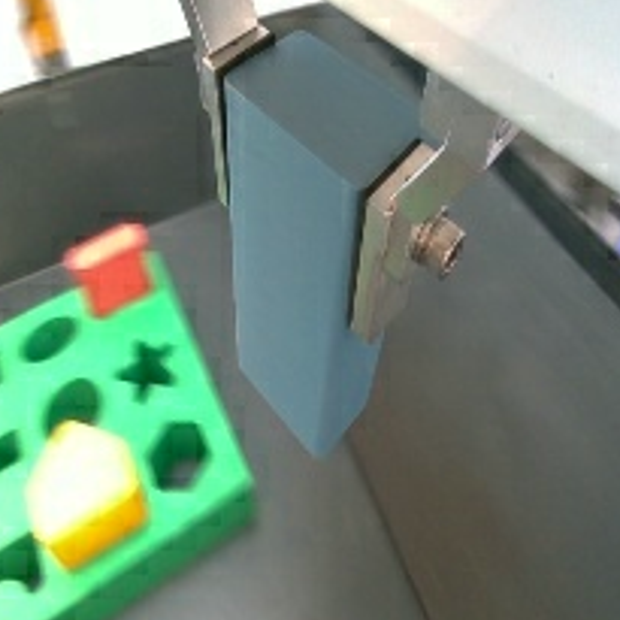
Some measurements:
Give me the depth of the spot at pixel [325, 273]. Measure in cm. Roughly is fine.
13 centimeters

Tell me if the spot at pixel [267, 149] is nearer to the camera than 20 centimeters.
yep

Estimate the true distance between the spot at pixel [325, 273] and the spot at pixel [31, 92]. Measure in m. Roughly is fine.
0.48 meters

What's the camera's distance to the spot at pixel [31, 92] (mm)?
478 millimeters

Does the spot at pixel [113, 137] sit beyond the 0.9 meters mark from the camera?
nope

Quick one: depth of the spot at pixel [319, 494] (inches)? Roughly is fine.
16 inches

